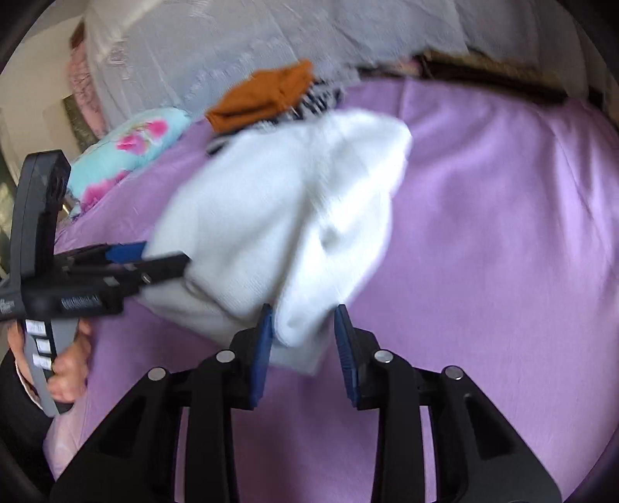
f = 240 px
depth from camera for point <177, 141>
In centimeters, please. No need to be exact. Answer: 60cm
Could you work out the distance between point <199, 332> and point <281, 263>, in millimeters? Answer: 71mm
